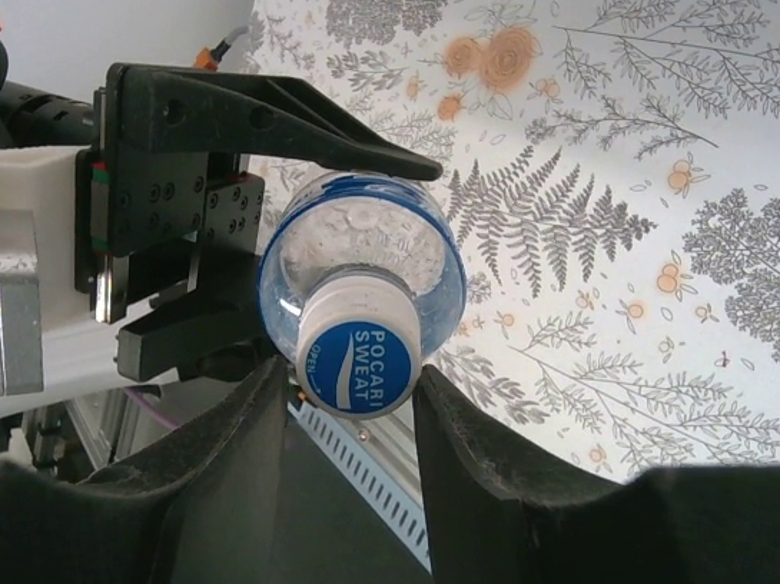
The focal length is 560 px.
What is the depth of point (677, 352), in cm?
32.5
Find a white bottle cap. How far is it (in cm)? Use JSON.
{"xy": [358, 355], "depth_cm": 13.0}
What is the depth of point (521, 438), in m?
0.10
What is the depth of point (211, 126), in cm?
17.8
